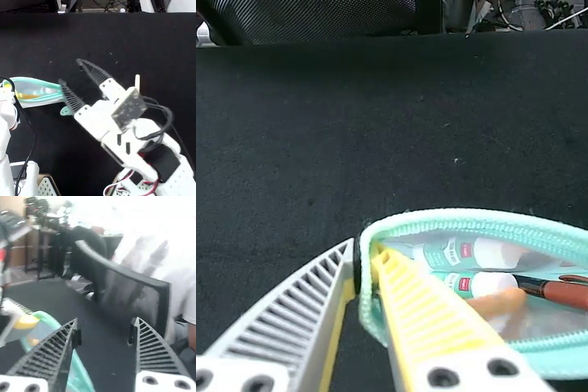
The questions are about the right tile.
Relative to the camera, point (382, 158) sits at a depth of 313mm.
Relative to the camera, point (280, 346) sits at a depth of 83mm.
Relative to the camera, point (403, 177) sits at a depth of 306mm.
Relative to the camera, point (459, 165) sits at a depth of 308mm.
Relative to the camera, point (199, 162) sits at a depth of 319mm.
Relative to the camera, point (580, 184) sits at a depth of 298mm.
